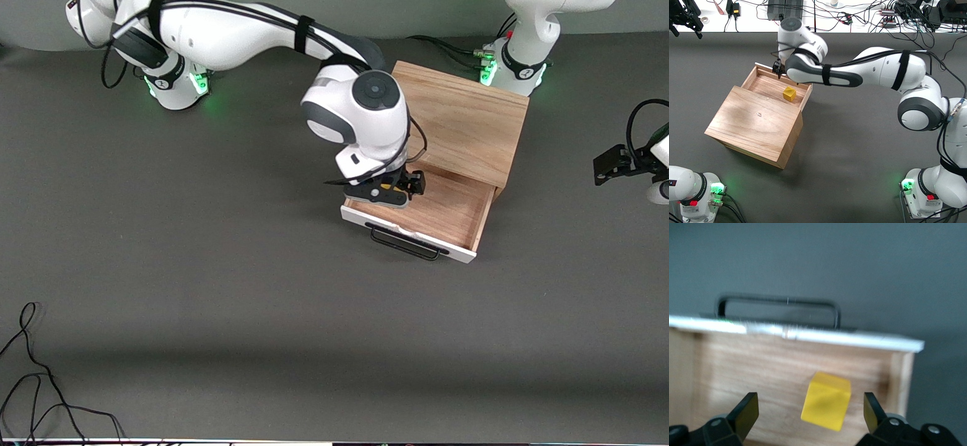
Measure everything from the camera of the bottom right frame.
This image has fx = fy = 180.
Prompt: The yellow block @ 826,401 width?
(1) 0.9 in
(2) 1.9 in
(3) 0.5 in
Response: 2

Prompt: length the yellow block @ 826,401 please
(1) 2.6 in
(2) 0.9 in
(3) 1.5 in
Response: 1

